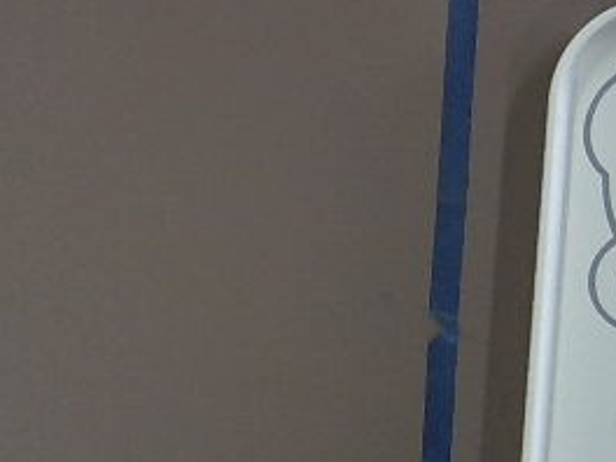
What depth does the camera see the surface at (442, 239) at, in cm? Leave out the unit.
37
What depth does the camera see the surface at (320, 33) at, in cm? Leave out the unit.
36
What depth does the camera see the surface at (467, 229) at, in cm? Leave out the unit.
37
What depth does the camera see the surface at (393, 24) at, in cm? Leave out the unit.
36
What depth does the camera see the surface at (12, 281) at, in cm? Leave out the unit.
37
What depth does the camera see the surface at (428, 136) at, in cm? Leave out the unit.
36
